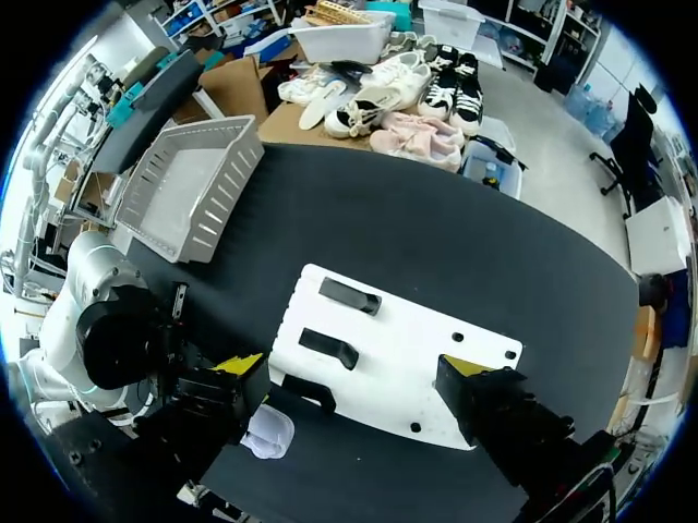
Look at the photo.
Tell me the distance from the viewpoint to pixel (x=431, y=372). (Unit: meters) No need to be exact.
About 0.24 m
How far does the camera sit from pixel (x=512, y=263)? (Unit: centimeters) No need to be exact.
About 25 cm
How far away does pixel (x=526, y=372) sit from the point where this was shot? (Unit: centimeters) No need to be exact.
About 22 cm
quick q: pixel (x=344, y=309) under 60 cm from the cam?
Yes
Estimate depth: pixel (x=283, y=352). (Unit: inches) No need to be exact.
About 10 in
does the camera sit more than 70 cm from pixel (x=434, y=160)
No
